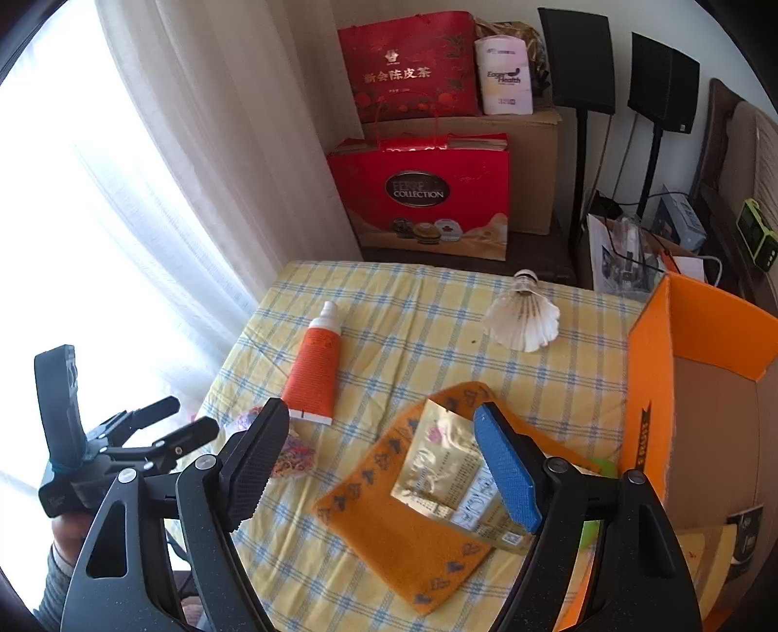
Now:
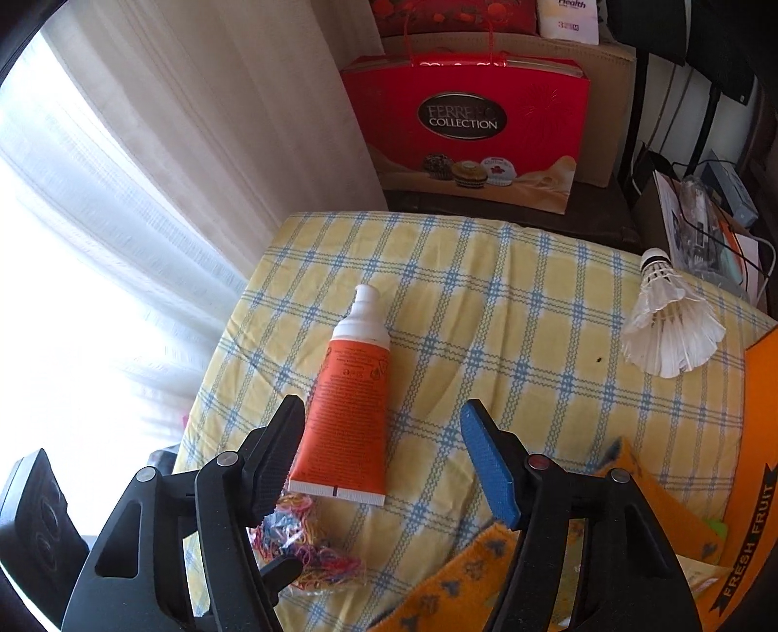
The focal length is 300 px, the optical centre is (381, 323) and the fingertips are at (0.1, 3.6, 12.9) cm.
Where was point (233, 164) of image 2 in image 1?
[254, 224]
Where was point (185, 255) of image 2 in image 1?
[216, 282]
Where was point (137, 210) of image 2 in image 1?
[189, 246]
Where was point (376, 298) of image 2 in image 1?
[335, 308]
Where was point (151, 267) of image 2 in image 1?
[192, 287]
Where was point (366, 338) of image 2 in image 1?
[327, 327]
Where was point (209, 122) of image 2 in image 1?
[241, 194]
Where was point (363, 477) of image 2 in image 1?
[320, 406]
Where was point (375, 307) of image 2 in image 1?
[334, 313]
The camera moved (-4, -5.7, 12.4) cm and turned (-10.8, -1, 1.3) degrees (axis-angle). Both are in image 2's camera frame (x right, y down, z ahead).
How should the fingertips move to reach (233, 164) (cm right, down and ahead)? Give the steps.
In image 1: (254, 224)
Lens distortion: too large to triangulate
Estimated depth ≈ 20.7 cm
Right of the camera ≈ -12.7 cm
Down from the camera ≈ -13.5 cm
From the fingertips = (right, down, depth) − fingertips = (-12.7, -13.5, 20.7) − (0.1, 3.6, 12.9) = (-12.8, -17.1, 7.8) cm
Is that point where the fingertips would close? no
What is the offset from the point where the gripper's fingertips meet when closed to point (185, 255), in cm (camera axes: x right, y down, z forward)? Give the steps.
In image 1: (216, 282)
Lens distortion: too large to triangulate
Estimated depth ≈ 22.6 cm
Right of the camera ≈ -17.9 cm
Down from the camera ≈ -6.2 cm
From the fingertips = (right, down, depth) − fingertips = (-17.9, -6.2, 22.6) − (0.1, 3.6, 12.9) = (-18.0, -9.8, 9.7) cm
Is that point where the fingertips would close? no
